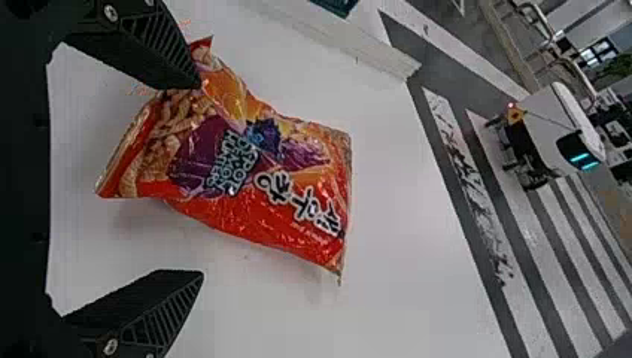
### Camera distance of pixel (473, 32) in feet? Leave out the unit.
16.7

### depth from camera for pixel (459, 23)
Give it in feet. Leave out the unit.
15.7

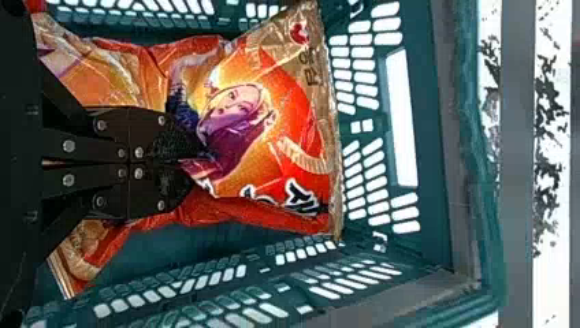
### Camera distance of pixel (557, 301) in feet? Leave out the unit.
6.1

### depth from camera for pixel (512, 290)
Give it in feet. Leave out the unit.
5.5

